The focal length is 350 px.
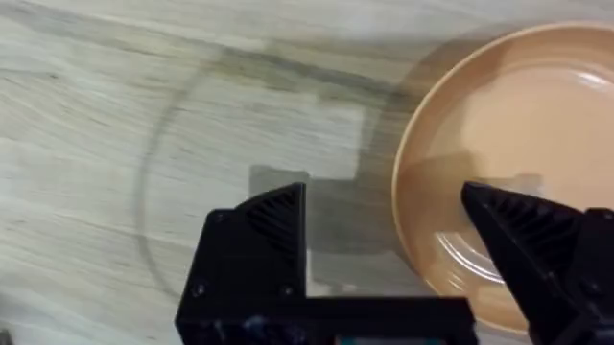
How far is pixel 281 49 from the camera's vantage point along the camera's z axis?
226 millimetres

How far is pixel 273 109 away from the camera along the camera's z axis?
231 millimetres

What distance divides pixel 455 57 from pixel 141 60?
0.202 meters

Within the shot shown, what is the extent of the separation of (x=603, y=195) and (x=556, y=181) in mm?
25

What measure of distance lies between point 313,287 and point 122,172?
15.6cm

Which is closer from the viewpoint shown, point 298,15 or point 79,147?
point 298,15

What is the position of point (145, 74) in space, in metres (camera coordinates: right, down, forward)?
(-0.107, -0.069, 0.236)

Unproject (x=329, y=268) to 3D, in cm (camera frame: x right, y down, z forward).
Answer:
(1.7, 6.2, 23.4)

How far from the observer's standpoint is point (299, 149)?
0.232 metres

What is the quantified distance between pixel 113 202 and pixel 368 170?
7.13 inches

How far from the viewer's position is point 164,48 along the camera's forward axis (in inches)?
9.13

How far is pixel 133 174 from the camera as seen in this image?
0.807ft

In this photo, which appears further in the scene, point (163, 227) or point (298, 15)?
point (163, 227)

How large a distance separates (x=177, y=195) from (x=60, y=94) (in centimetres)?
10.8

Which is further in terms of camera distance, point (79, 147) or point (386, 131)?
point (79, 147)

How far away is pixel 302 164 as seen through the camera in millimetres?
232

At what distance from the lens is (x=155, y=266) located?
251 mm

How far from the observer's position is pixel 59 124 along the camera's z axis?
0.247 meters

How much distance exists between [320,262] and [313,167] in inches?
2.51

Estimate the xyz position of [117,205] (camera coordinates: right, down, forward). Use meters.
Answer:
(-0.133, 0.021, 0.249)

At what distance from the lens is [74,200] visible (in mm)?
252
